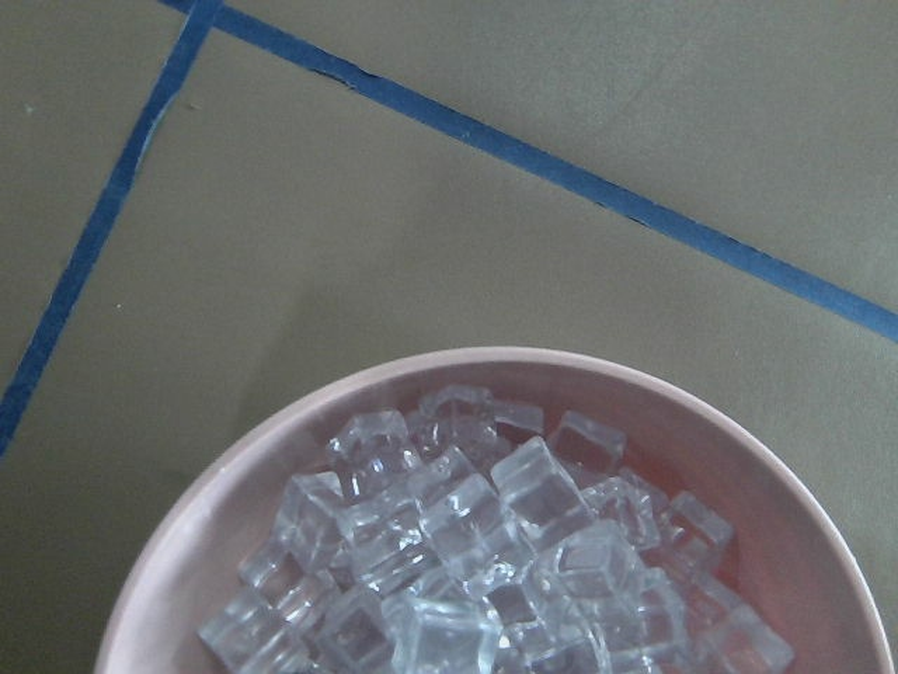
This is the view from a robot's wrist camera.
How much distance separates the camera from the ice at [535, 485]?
7.6 in
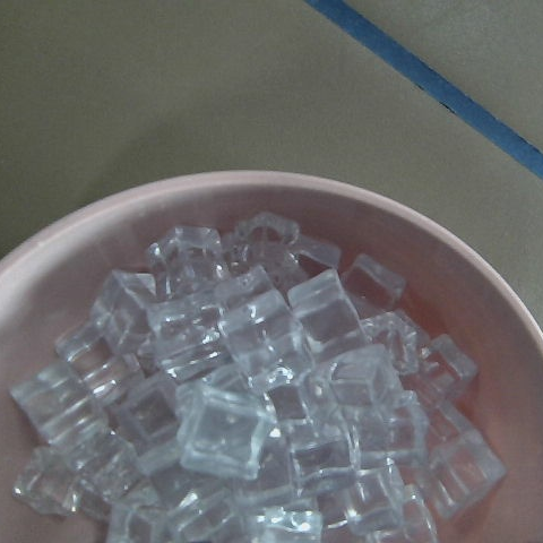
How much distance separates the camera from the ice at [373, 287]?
8.1 in
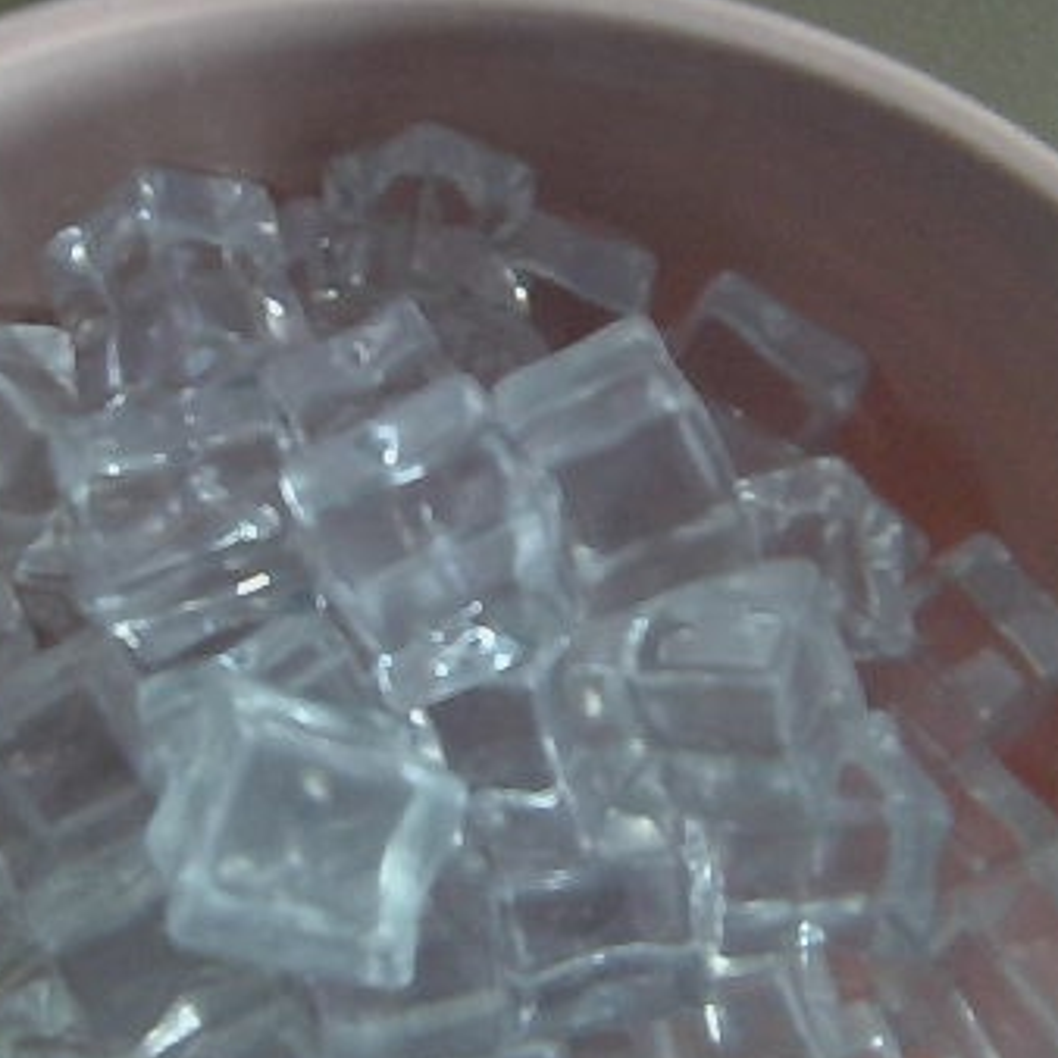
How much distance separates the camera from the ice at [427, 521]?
5.8 in
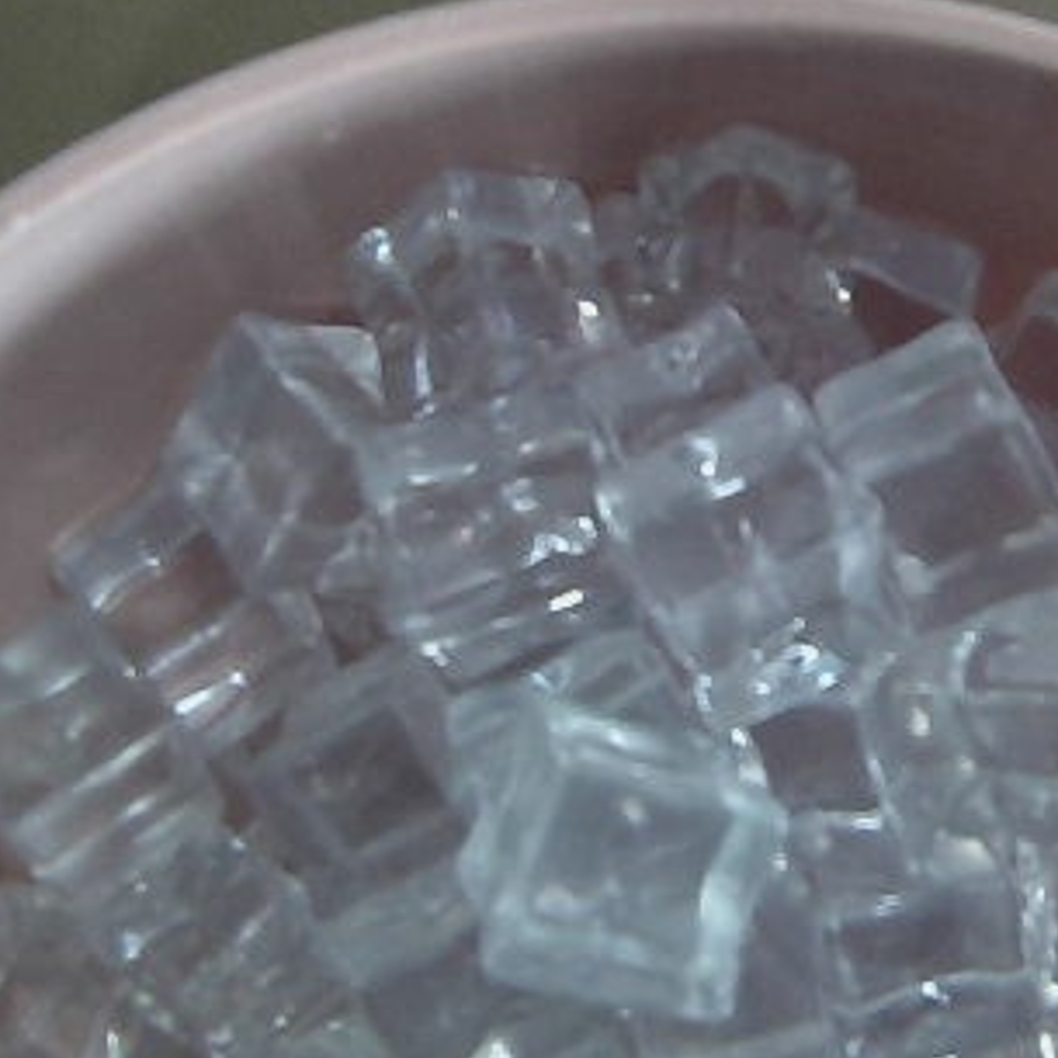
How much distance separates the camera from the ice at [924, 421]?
6.5 in
